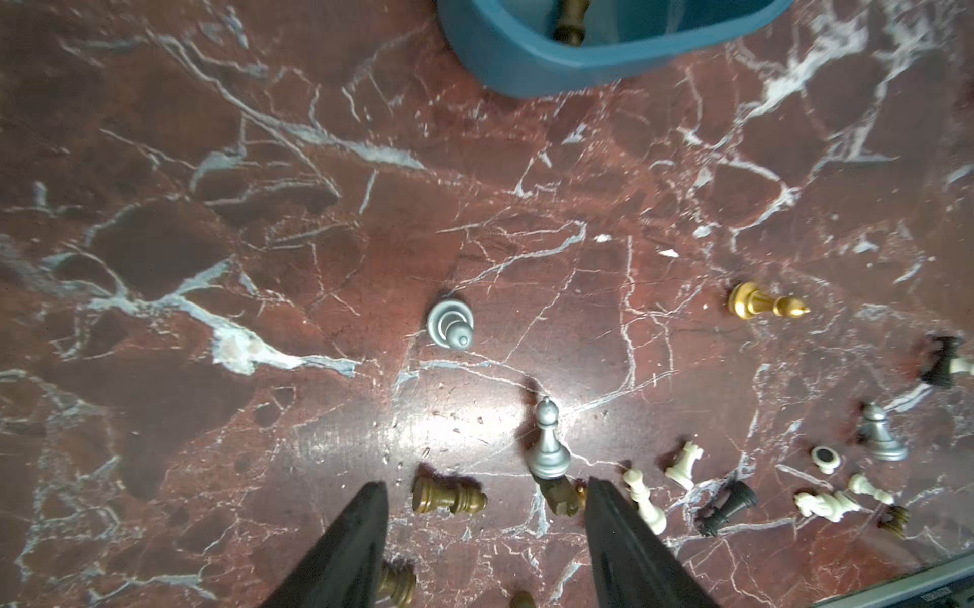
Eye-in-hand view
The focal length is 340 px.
<question>To help someone find the silver pawn seen at (549,457), should I tell them to look right of the gold pawn seen at (749,302) in the image?</question>
<answer>no</answer>
<question>From the camera's view, the space between the gold pawn seen at (749,302) and the silver pawn seen at (549,457) lies on which side of the silver pawn seen at (549,457), right or left?</question>
<answer>right</answer>
